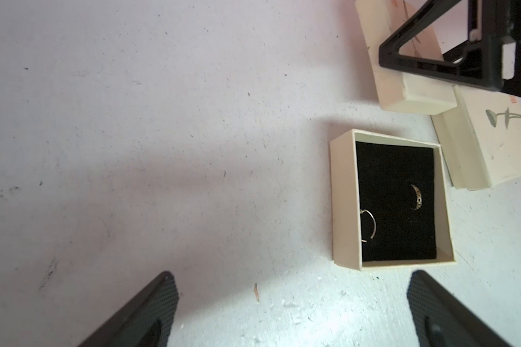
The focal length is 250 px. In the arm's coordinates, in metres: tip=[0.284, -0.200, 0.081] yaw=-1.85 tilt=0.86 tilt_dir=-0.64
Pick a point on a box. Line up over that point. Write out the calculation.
Box: at (346, 174)
Where the gripper would land: (249, 266)
Gap right in the picture ≈ 0.062 m
Gap up in the picture ≈ 0.055 m
Picture right, in the arm's axes = (cos(yaw), sin(yaw)) = (cos(-1.85), sin(-1.85)) = (-0.276, -0.961)
Picture up, in the arm's axes = (-sin(yaw), cos(yaw)) = (0.961, -0.276)
Move = gap right × picture right + gap up × picture up = 0.062 × (-0.276, -0.961) + 0.055 × (0.961, -0.276) = (0.036, -0.075) m
Goal = tip + move = (0.284, -0.200) + (0.036, -0.075) = (0.320, -0.275) m
Length of the move = √(0.036² + (-0.075)²) = 0.083 m
Lined up before the move (within 0.02 m)? 0.083 ≥ 0.02, so no
